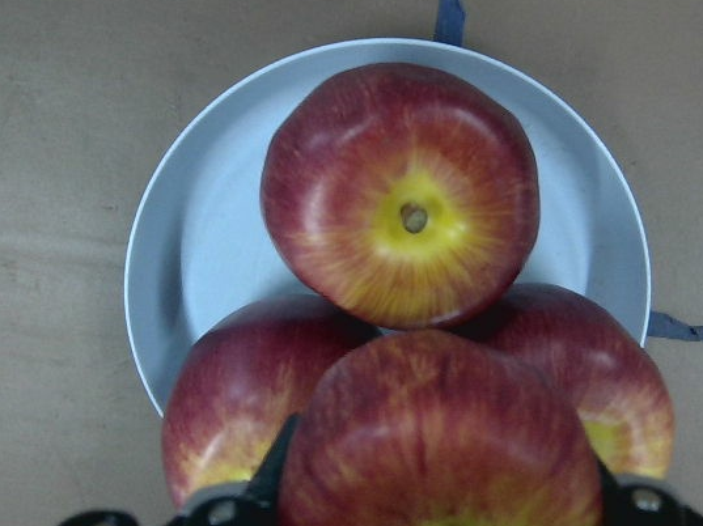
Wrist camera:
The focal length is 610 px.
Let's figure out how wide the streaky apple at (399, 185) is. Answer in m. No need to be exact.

0.07

